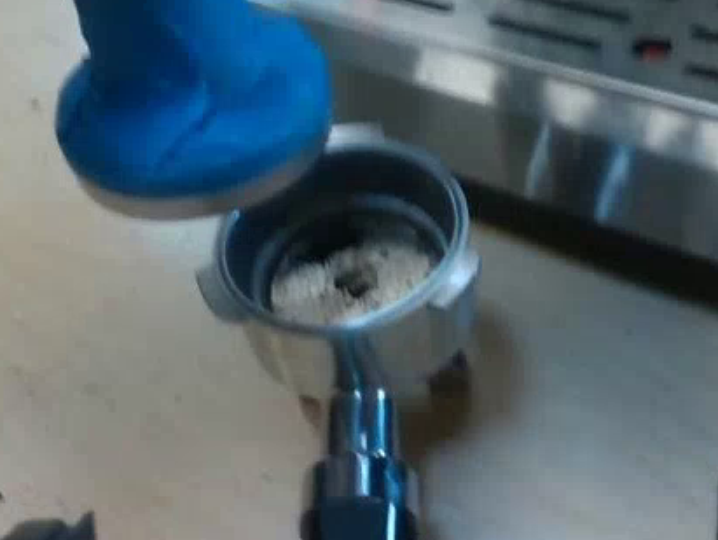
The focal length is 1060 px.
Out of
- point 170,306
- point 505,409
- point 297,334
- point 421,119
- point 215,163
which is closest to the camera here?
point 215,163

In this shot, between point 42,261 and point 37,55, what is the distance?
0.443 ft

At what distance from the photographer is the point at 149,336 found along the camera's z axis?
1.067 ft

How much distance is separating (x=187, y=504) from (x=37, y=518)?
0.039 metres

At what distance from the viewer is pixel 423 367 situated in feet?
0.800

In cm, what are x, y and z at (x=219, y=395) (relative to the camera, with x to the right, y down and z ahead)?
(-4.0, 3.6, 30.2)

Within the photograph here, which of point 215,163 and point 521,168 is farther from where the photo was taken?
point 521,168

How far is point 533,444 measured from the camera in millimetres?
270

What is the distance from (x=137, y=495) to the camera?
0.282m

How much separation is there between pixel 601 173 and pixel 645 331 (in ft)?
0.152

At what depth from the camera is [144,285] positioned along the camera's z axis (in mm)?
342

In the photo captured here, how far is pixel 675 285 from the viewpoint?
0.986ft

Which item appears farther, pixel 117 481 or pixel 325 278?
pixel 117 481

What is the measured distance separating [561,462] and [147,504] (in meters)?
0.108

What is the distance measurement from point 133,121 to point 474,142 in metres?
0.133

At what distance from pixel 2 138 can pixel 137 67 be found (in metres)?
0.253

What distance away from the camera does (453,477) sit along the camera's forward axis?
26.8 cm

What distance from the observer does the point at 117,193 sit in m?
0.193

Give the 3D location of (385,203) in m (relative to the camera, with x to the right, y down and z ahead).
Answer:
(0.007, -0.017, 0.268)

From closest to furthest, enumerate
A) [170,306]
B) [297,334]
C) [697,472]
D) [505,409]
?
[297,334]
[697,472]
[505,409]
[170,306]

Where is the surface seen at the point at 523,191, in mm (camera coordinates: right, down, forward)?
(46, -22, 298)

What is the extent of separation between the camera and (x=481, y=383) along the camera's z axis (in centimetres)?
28.8

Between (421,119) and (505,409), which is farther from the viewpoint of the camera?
(421,119)
